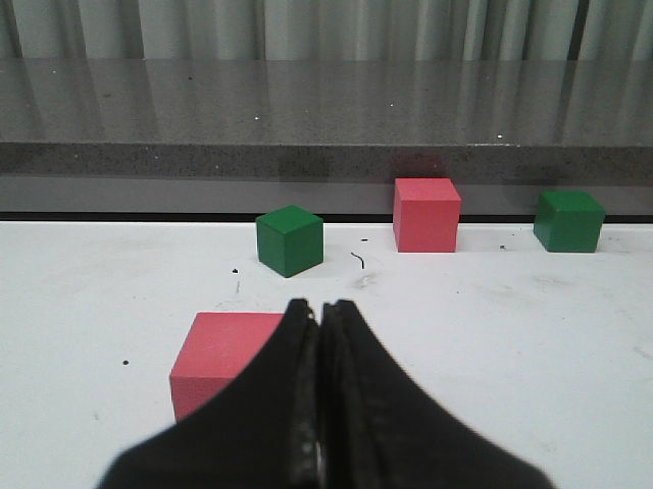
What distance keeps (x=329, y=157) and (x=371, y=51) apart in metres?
0.659

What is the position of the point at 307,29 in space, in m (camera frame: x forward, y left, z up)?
(1.122, 0.044, 0.431)

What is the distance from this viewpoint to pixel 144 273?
490mm

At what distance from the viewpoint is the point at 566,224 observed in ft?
1.664

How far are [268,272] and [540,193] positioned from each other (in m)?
0.318

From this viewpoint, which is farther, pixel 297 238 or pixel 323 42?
pixel 323 42

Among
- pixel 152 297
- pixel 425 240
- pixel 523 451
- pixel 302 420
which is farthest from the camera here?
pixel 425 240

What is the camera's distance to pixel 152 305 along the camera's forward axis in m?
0.443

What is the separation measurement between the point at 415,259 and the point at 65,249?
36.8 cm

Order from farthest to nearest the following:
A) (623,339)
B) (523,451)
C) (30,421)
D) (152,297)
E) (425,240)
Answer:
(425,240) → (152,297) → (623,339) → (30,421) → (523,451)

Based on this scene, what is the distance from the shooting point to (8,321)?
0.424m

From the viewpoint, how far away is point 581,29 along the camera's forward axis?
1.098 metres

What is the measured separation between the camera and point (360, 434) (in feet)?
0.227

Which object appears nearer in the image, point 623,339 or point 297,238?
point 623,339

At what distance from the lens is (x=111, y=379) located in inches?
14.22

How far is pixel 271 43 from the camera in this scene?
3.723 feet

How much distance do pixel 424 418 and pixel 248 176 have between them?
51.8cm

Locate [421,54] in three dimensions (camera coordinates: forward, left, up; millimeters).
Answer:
(1119, -211, 373)

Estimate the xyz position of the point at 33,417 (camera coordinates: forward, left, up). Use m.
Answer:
(0.331, 0.193, -0.128)

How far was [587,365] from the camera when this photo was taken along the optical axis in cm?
37.3

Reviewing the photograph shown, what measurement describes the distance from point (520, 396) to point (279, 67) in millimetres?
839

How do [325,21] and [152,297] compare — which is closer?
[152,297]

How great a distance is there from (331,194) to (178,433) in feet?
1.701
